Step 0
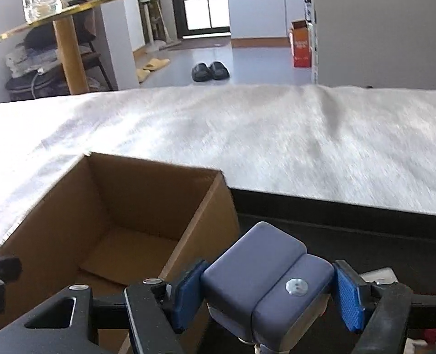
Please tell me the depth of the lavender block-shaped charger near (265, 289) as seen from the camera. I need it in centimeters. 11.2 centimetres
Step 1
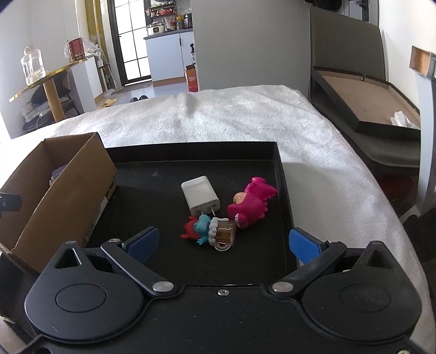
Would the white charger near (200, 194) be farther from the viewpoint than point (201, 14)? No
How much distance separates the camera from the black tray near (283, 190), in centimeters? 22.4 centimetres
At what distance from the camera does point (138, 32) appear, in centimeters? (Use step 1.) 222.3 centimetres
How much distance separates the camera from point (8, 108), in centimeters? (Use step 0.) 89.2 centimetres
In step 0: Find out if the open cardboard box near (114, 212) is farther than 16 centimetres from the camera Yes
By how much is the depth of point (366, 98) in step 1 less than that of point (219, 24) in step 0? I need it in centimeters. 253.1 centimetres
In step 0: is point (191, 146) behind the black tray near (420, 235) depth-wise Yes
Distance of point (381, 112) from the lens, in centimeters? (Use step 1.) 44.1 centimetres
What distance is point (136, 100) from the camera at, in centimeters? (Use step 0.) 72.0 centimetres
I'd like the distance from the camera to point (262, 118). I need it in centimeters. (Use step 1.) 42.4 centimetres
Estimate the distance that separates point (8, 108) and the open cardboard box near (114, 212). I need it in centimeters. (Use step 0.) 81.8 centimetres
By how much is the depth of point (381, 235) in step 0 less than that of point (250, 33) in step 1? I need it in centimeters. 86.2 centimetres
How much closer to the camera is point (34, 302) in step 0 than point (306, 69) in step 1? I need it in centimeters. 106.9 centimetres
